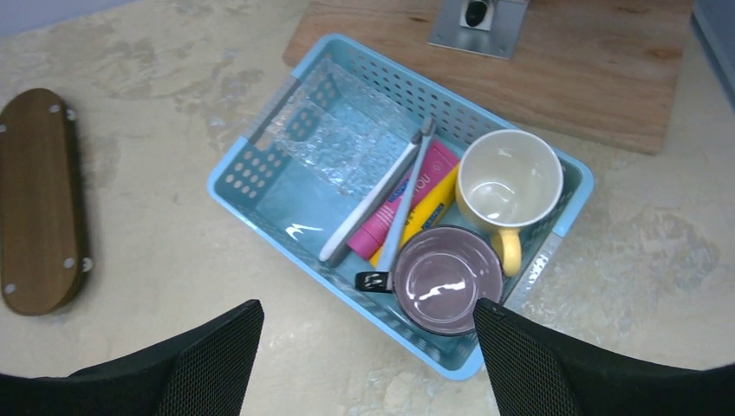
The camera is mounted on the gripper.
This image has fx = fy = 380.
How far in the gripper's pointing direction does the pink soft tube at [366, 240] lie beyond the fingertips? 17.7 cm
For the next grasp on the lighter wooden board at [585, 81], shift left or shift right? Right
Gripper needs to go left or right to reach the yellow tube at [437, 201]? Right
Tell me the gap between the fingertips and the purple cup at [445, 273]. 17.1 cm
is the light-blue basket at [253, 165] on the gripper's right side No
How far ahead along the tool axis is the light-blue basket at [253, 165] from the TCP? 24.3 cm
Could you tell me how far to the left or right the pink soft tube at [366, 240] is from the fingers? 0.3 cm left
